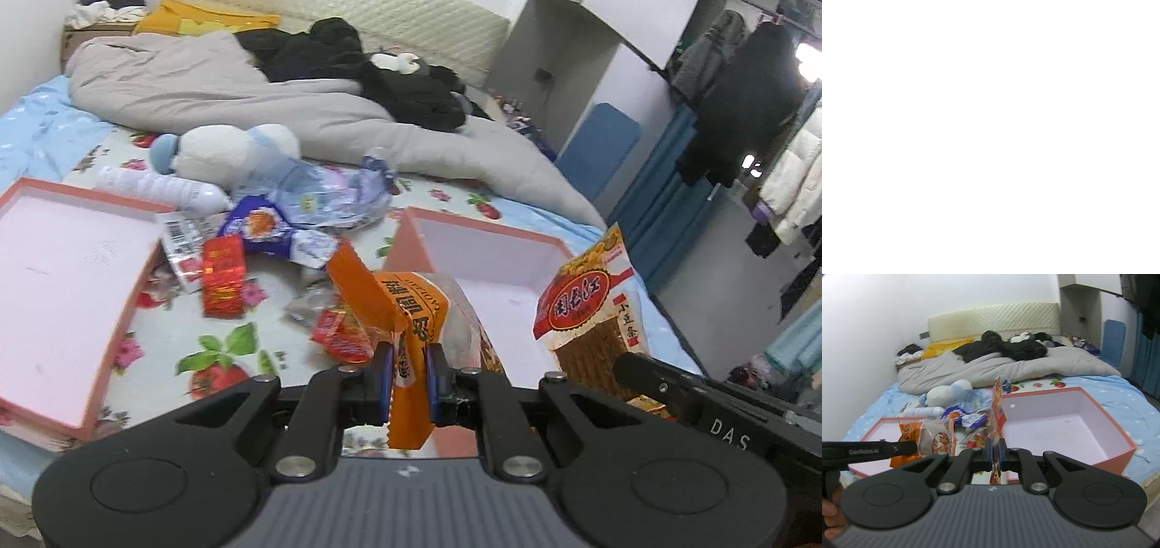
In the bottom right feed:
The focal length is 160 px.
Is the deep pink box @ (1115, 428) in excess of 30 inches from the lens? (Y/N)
N
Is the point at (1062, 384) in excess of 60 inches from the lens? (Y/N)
N
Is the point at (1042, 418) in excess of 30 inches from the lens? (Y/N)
N
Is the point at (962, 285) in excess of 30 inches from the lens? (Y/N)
Y
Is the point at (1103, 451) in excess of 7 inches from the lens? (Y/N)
Y
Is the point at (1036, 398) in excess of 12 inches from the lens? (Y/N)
Y
